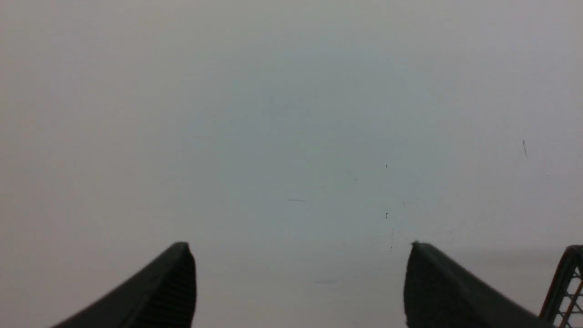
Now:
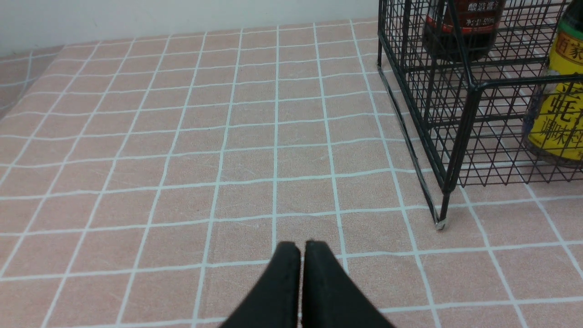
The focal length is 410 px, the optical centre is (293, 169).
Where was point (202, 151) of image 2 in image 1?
out of view
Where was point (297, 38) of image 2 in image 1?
out of view
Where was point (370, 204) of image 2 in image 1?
out of view
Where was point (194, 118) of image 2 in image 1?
out of view
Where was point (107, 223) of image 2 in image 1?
out of view
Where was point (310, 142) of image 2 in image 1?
out of view
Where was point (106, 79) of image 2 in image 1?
out of view
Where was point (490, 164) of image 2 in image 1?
out of view
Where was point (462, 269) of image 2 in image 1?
out of view
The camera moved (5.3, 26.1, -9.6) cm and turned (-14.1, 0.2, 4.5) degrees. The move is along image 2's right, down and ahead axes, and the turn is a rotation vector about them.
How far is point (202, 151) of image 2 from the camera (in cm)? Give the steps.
In image 1: out of view, so can't triangulate
Depth: about 37.9 cm
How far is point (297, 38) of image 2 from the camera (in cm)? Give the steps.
In image 1: out of view, so can't triangulate
Depth: about 53.8 cm
